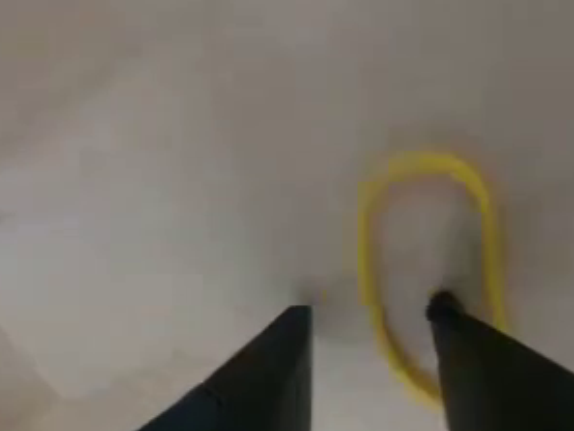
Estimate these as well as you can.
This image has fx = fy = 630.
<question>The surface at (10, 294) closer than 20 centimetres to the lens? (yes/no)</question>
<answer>yes</answer>
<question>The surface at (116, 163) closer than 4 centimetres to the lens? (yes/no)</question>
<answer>no</answer>
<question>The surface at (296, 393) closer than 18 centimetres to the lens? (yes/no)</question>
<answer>yes</answer>
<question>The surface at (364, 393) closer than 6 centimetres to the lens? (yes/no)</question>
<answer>no</answer>
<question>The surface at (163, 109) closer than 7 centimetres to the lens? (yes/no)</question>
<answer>no</answer>
